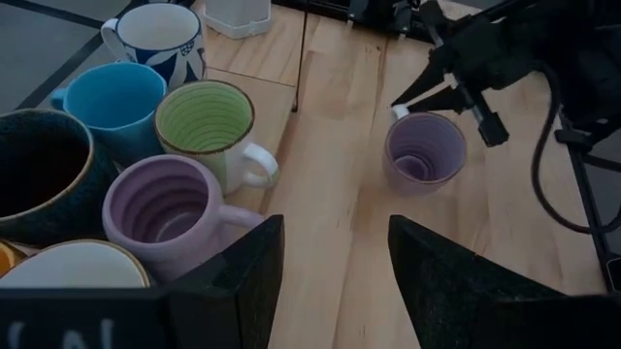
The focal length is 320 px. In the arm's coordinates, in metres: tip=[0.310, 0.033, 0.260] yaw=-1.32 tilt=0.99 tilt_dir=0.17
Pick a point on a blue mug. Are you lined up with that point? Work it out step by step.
Blue mug: pixel (113, 96)
Going straight down, the gripper lands at: (293, 348)
Gap right in the picture ~ -0.201 m
Gap up in the picture ~ 0.205 m
Picture right, in the arm's axes = (cos(yaw), sin(yaw)) = (cos(-1.32), sin(-1.32)) = (0.248, -0.969)
Picture up, in the arm's axes = (-sin(yaw), cos(yaw)) = (0.969, 0.248)
Move = gap right * picture right + gap up * picture up = -0.201 * (0.248, -0.969) + 0.205 * (0.969, 0.248) = (0.149, 0.246) m
Goal = tip + move = (0.310, 0.033) + (0.149, 0.246) = (0.459, 0.279) m
Length of the move = sqrt(0.149**2 + 0.246**2) = 0.288 m
Lined up (within 0.02 m)? 0.288 >= 0.02, so no
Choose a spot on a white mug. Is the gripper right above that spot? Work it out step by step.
White mug: pixel (79, 263)
Going straight down, the gripper lands at: (293, 348)
Gap right in the picture ~ -0.143 m
Gap up in the picture ~ 0.021 m
Picture right, in the arm's axes = (cos(yaw), sin(yaw)) = (cos(-1.32), sin(-1.32)) = (0.248, -0.969)
Picture up, in the arm's axes = (-sin(yaw), cos(yaw)) = (0.969, 0.248)
Move = gap right * picture right + gap up * picture up = -0.143 * (0.248, -0.969) + 0.021 * (0.969, 0.248) = (-0.015, 0.144) m
Goal = tip + move = (0.310, 0.033) + (-0.015, 0.144) = (0.295, 0.177) m
Length of the move = sqrt((-0.015)**2 + 0.144**2) = 0.145 m
Lined up (within 0.02 m)? 0.145 >= 0.02, so no
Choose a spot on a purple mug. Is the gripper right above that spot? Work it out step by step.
Purple mug: pixel (423, 160)
Going straight down, the gripper lands at: (293, 348)
Gap right in the picture ~ 0.154 m
Gap up in the picture ~ 0.207 m
Picture right, in the arm's axes = (cos(yaw), sin(yaw)) = (cos(-1.32), sin(-1.32)) = (0.248, -0.969)
Picture up, in the arm's axes = (-sin(yaw), cos(yaw)) = (0.969, 0.248)
Move = gap right * picture right + gap up * picture up = 0.154 * (0.248, -0.969) + 0.207 * (0.969, 0.248) = (0.239, -0.098) m
Goal = tip + move = (0.310, 0.033) + (0.239, -0.098) = (0.549, -0.065) m
Length of the move = sqrt(0.239**2 + (-0.098)**2) = 0.258 m
Lined up (within 0.02 m)? 0.258 >= 0.02, so no
